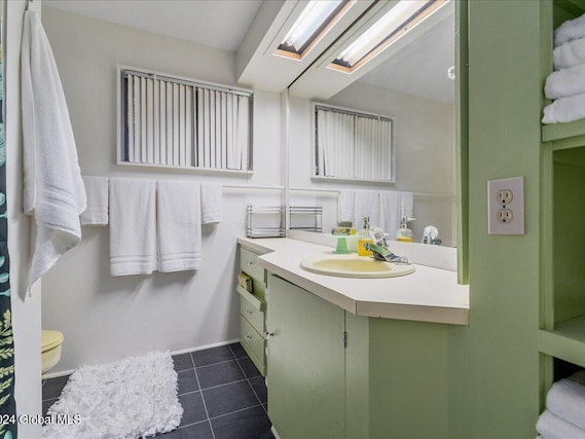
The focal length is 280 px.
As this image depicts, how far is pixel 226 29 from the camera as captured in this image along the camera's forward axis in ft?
6.61

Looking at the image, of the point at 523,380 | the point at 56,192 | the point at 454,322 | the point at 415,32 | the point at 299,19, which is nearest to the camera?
the point at 523,380

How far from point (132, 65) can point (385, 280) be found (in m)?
2.24

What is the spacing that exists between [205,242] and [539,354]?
2.05 meters

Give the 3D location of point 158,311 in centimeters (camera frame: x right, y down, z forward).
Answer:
(-97, 67, 209)

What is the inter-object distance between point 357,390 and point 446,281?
0.44 m

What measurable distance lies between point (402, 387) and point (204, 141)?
2.03m

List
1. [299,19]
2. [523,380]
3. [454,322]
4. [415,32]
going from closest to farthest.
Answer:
1. [523,380]
2. [454,322]
3. [415,32]
4. [299,19]

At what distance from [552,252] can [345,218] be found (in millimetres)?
1344

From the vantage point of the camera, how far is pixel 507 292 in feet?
1.78

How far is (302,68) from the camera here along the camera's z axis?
6.42ft

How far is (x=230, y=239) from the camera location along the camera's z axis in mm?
2277

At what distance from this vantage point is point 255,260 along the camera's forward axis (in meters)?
1.84

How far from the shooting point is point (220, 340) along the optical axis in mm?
2242

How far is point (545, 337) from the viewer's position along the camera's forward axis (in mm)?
480

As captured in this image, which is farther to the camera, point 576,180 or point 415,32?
point 415,32

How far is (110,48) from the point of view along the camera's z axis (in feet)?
6.51

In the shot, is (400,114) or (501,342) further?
(400,114)

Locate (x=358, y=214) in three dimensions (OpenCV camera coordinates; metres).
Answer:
(0.41, -0.03, 1.70)

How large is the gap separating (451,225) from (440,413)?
2.16 ft

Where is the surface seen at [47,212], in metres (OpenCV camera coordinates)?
(-0.77, -0.02, 0.92)

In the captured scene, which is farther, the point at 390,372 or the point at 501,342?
the point at 390,372

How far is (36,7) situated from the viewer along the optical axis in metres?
1.02
